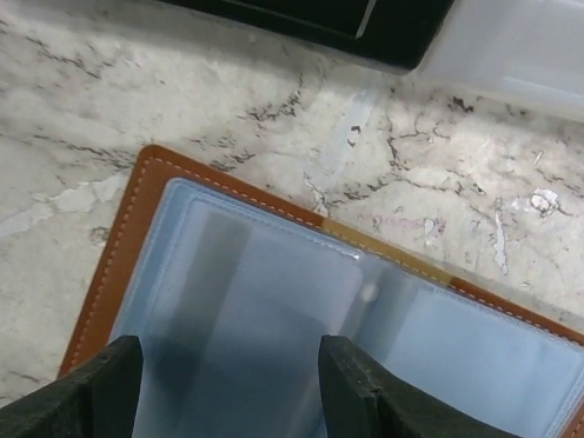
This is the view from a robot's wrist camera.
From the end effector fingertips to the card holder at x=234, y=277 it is 2.2 cm.
